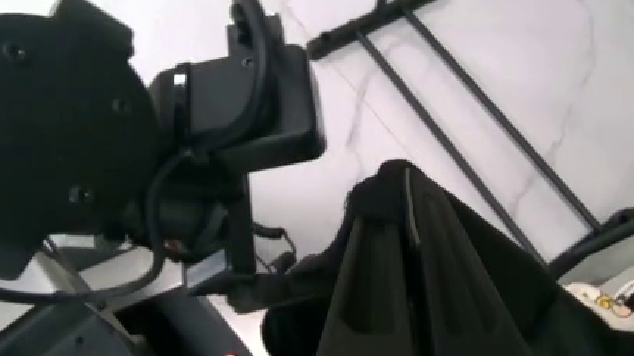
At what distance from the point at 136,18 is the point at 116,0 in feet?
0.219

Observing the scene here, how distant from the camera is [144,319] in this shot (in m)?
0.676

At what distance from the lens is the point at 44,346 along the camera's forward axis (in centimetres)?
45.2

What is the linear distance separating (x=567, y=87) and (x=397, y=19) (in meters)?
0.459

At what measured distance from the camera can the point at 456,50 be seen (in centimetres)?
118.0

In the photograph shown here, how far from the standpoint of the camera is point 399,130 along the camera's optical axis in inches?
42.64

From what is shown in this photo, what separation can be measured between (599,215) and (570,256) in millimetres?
173

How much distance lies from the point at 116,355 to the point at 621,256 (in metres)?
1.026

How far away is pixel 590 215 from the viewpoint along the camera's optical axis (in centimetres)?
101.3

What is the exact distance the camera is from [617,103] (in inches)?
45.21

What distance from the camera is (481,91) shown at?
111.6cm

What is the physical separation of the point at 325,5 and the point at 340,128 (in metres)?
0.342

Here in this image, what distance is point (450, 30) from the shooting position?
3.938 feet

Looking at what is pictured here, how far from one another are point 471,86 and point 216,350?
2.710 ft

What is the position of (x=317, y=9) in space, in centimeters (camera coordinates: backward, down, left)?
(-119.4, -41.4, -0.2)

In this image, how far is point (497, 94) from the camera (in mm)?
1139

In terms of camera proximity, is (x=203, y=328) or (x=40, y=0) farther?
(x=40, y=0)

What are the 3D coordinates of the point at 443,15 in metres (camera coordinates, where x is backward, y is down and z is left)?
(-1.215, -0.417, -0.325)

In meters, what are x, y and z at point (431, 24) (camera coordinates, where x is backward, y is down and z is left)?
(-1.204, -0.390, -0.292)

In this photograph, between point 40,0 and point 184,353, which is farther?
point 40,0
